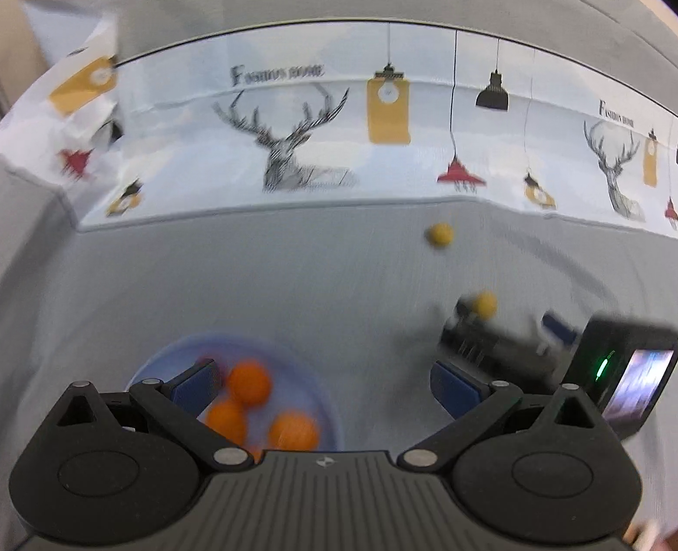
Input: Judging from the image, how far is the pale blue plate at pixel (x=294, y=364) from the surface at (x=79, y=390)? A rough figure will do.
Output: 186 millimeters
Input: Let me know the depth of the pale blue plate at pixel (x=294, y=364). A rough figure will do.
Output: 248 millimeters
Input: What distance separates the surface at (x=398, y=312) from the camera? A rough figure will do.
Output: 304 millimeters
Input: Along the viewing direction, how far away is the surface at (x=79, y=390)? A rough figure will do.
Output: 71 millimeters
